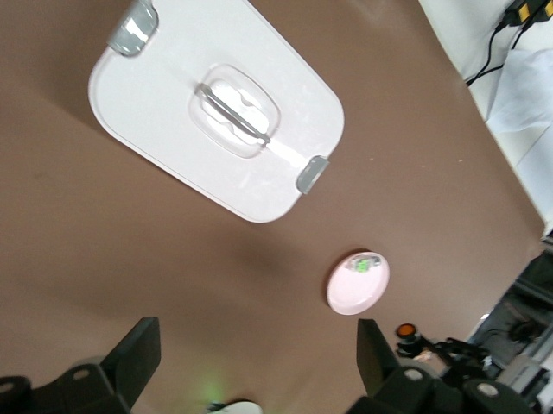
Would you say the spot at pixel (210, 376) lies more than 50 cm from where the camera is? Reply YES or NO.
YES
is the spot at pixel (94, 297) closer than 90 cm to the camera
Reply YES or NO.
YES
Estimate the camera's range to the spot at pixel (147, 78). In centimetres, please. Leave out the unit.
40.1
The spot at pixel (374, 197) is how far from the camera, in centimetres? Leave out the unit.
79.7
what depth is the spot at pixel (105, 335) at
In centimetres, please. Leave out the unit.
65.3
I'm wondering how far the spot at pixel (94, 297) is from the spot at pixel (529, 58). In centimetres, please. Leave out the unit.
113.8
